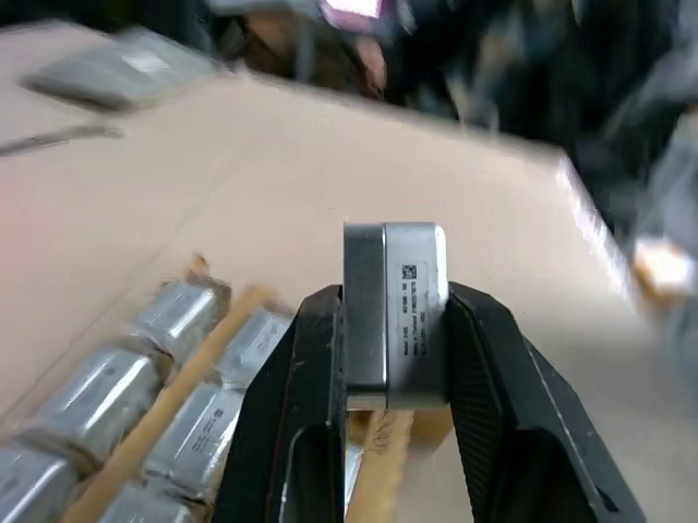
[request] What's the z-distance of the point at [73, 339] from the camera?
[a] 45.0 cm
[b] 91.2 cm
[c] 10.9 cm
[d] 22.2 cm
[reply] [d] 22.2 cm
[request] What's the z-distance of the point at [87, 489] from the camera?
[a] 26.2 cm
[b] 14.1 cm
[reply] [b] 14.1 cm
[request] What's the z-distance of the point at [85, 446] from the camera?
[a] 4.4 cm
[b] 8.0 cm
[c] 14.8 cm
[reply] [c] 14.8 cm
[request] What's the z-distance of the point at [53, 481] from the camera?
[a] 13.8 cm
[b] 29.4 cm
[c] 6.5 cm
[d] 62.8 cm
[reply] [a] 13.8 cm
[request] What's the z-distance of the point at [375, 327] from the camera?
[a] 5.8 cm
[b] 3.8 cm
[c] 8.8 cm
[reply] [c] 8.8 cm
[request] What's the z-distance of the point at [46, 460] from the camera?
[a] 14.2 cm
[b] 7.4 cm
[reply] [a] 14.2 cm
